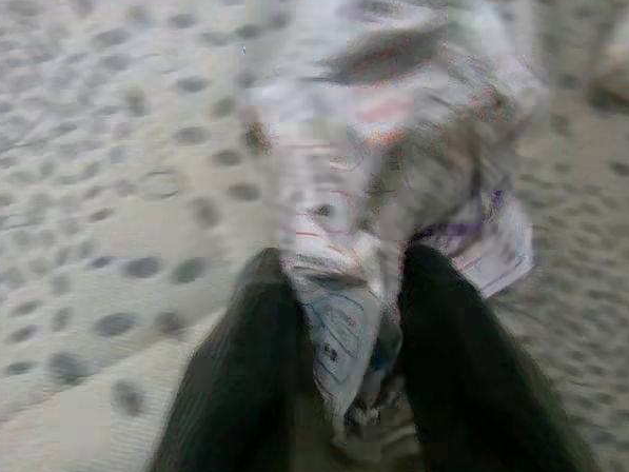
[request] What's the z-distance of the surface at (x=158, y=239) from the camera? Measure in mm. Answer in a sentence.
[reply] The distance from the camera to the surface at (x=158, y=239) is 93mm.
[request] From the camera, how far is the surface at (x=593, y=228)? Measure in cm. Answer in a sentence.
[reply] In this image, the depth of the surface at (x=593, y=228) is roughly 12.1cm.
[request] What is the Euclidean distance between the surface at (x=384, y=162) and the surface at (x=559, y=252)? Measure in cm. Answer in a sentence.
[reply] Measured point to point, the surface at (x=384, y=162) and the surface at (x=559, y=252) are 6.6cm apart.
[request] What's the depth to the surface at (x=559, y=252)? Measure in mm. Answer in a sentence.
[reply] The camera is separated from the surface at (x=559, y=252) by 114mm.
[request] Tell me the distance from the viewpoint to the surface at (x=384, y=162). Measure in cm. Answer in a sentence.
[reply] Seen from the camera, the surface at (x=384, y=162) lies at a depth of 7.9cm.
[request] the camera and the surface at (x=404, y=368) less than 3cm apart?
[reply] No.
